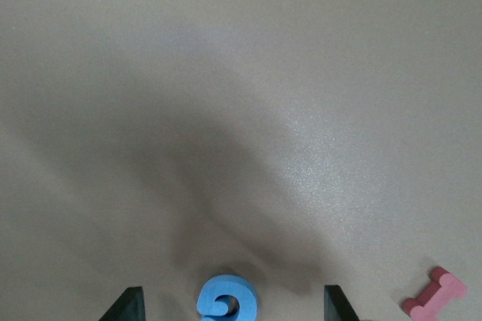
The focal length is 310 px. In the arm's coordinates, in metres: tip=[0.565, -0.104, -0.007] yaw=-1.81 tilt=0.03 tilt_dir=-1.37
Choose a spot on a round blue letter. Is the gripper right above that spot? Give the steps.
Round blue letter: at (227, 306)
Spot straight below the gripper: (234, 291)
Error right in the picture ≈ -0.004 m
Error up in the picture ≈ -0.005 m
Picture right, in the arm's axes = (cos(yaw), sin(yaw)) = (cos(-1.81), sin(-1.81)) = (-0.237, -0.972)
Picture up, in the arm's axes = (-sin(yaw), cos(yaw)) = (0.972, -0.237)
Move = error right * picture right + error up * picture up = -0.004 * (-0.237, -0.972) + (-0.005) * (0.972, -0.237) = (-0.004, 0.005) m
New position = tip + move = (0.565, -0.104) + (-0.004, 0.005) = (0.561, -0.099) m
Length of the move = sqrt((-0.004)^2 + 0.005^2) = 0.006 m
Lined up (within 0.02 m)? 0.006 < 0.02, so yes
